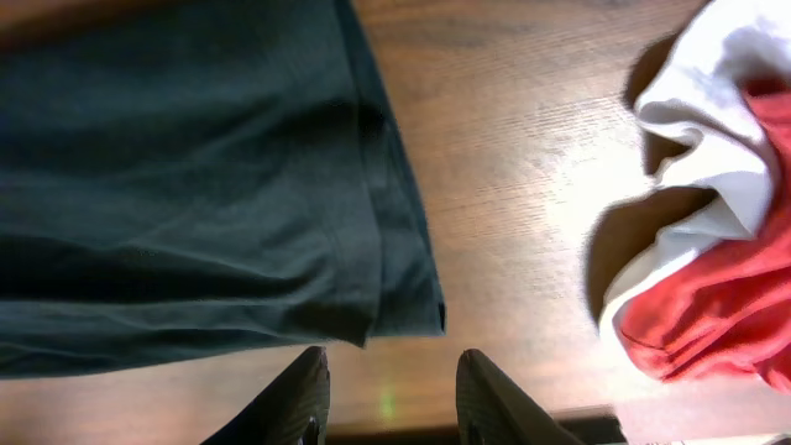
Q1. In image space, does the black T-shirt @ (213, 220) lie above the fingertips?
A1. yes

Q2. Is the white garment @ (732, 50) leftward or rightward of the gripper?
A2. right

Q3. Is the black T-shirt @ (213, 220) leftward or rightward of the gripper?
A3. left

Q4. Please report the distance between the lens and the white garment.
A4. 5.6 inches

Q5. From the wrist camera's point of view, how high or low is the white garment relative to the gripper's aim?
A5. up 2.7 inches

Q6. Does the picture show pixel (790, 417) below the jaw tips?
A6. yes

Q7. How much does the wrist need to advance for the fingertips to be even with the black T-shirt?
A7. 4.5 inches

